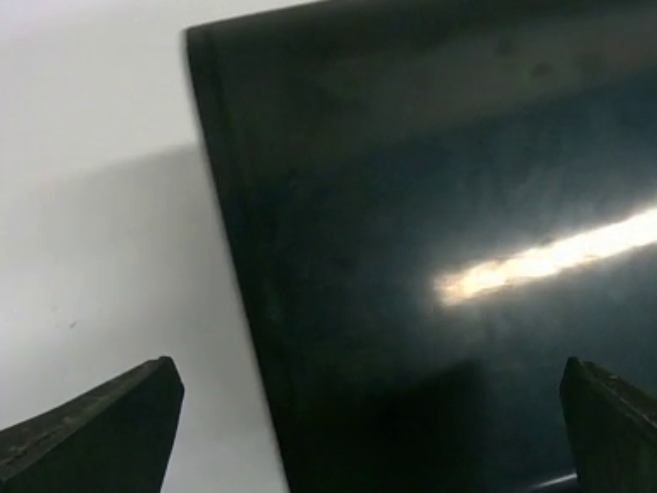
camera to point [173, 101] distance pls
Round it. Don't use digits.
Thirty-nine centimetres.

Less than 12 centimetres between the lens and point [265, 89]? (Y/N)
N.

In this picture, how far from the camera is point [492, 483]? Round it. Don't use digits.
Nineteen centimetres.

What's the distance between point [265, 89] and point [492, 483]? Round it. Don't use digits.
Thirteen centimetres.

Let me know whether point [499, 168] is farther from the camera than 12 centimetres. (Y/N)
Y.

depth from camera for point [494, 446]
Round it. Don't use digits.
Nineteen centimetres.

